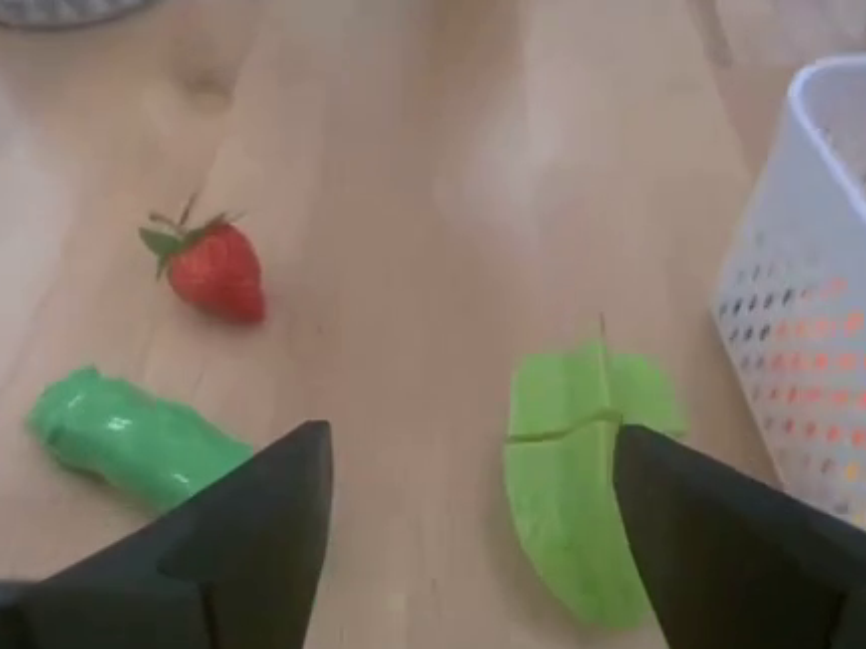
> So how far away from us is the strawberry at pixel (218, 266) in this picture? Measure in centimeters.
21.9 cm
> Vertical offset of the strawberry at pixel (218, 266) w.r.t. gripper axis, end-effector frame. Measure in centimeters.
0.7 cm up
> Is the strawberry at pixel (218, 266) positioned to the left or right of the gripper in this frame?
Left
